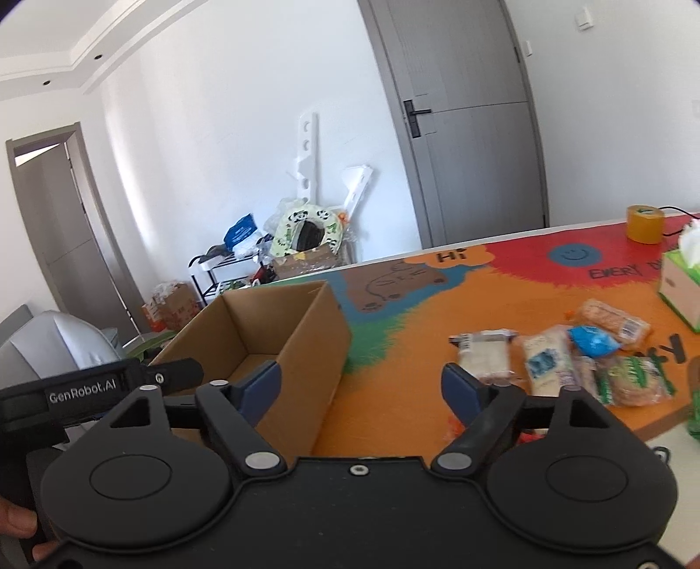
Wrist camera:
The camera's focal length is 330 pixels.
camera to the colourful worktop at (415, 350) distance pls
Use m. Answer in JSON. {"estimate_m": 0.36}
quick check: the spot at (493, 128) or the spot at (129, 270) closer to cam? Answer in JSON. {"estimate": "spot at (493, 128)"}
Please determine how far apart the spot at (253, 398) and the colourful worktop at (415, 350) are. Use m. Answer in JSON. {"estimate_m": 0.27}
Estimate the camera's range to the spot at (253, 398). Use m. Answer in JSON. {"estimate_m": 0.11}
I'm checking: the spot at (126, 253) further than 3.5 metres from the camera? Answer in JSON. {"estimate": false}
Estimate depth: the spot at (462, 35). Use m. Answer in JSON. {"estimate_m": 1.38}
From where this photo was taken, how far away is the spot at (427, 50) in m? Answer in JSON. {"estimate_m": 1.47}
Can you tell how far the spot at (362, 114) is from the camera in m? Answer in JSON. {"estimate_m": 1.70}
